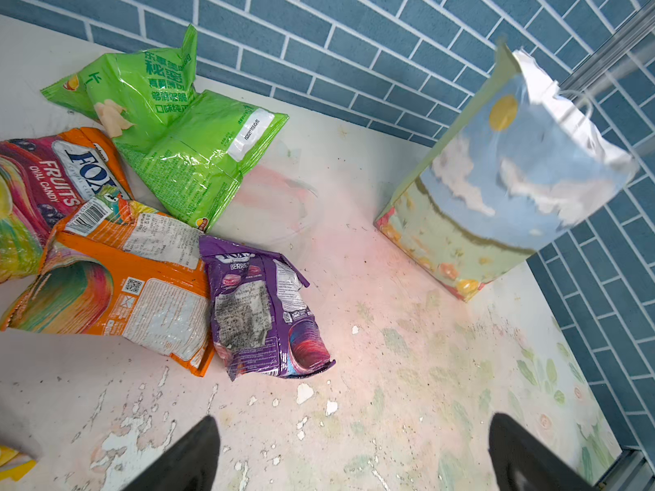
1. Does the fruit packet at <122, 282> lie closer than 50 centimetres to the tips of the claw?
Yep.
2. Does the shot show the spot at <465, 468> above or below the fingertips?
Below.
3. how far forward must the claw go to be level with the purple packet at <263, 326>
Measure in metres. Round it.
0.14 metres.
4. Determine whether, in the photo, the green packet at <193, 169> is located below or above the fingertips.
Above.
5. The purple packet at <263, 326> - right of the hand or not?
Nope.
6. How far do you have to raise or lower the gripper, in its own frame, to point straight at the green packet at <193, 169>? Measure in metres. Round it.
0.04 metres up.
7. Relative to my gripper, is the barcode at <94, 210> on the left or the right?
Left.
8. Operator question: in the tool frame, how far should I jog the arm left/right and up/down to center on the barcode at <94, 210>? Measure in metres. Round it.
0.22 metres to the left and 0.02 metres up.
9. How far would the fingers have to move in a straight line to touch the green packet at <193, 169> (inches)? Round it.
11 inches.
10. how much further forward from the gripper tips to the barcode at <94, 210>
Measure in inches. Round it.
7 inches.
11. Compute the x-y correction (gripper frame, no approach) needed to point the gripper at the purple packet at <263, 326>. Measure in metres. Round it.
0.09 metres to the left and 0.08 metres down.
